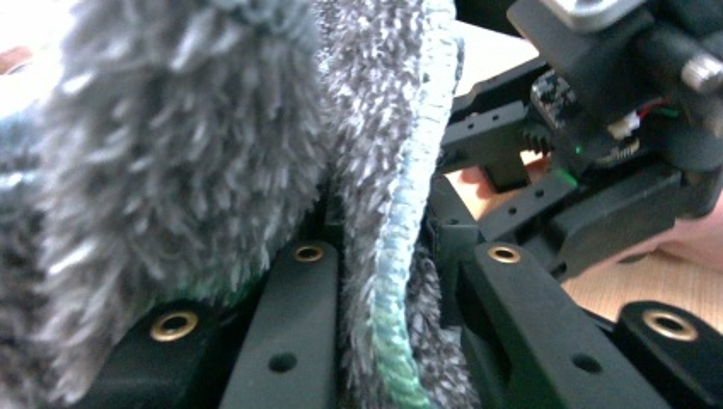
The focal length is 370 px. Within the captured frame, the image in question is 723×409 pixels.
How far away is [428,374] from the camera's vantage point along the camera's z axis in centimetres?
7.0

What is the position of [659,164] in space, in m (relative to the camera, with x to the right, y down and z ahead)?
(0.084, -0.011, 0.104)

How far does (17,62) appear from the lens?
0.988ft

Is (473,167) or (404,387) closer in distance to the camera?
(404,387)

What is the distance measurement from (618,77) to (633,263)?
13.7cm

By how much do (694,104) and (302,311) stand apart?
9.8 cm

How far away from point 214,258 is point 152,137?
0.024 m

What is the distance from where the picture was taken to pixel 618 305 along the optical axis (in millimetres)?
178

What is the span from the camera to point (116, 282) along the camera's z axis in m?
0.061

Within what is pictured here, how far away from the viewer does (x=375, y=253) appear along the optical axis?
0.231 ft

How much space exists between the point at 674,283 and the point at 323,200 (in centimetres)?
19.6

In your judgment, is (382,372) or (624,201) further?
(624,201)

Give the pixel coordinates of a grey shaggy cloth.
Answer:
[258,154]

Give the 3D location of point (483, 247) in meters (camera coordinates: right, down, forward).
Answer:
(0.025, 0.009, 0.078)

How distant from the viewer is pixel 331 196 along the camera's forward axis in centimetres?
8.6

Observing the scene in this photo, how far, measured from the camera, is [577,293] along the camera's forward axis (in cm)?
18.2

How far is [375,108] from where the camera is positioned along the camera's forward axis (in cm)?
8.0
